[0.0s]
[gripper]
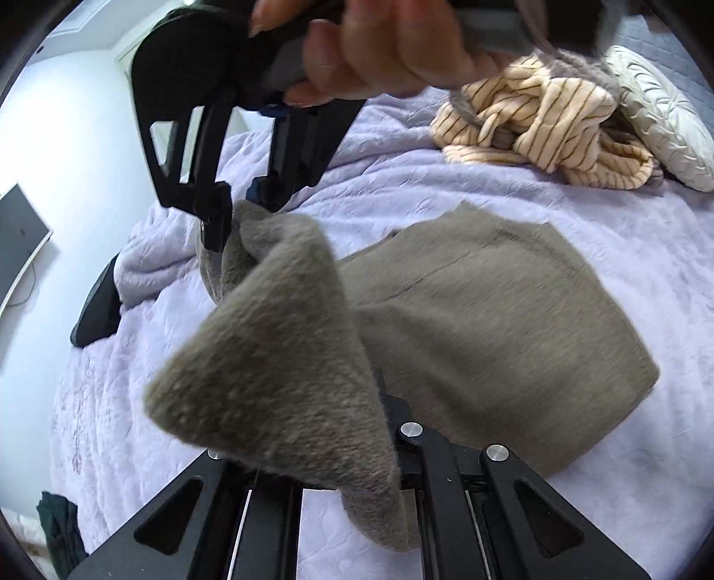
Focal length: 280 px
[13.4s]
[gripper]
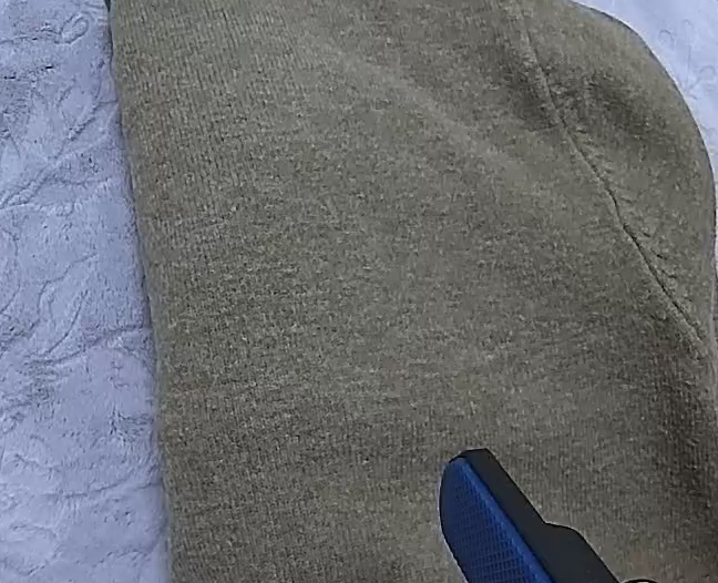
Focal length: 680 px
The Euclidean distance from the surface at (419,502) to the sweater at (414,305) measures 2.2 in.
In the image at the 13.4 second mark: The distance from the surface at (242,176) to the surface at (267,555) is 4.1 in.
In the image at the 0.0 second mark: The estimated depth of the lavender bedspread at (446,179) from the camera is 14.0 in.
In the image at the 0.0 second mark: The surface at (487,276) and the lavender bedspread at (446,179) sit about 7.6 in from each other.
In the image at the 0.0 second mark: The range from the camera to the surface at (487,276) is 9.4 in.
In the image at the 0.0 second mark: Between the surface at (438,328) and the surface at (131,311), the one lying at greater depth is the surface at (131,311).
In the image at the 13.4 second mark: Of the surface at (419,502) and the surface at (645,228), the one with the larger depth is the surface at (645,228).
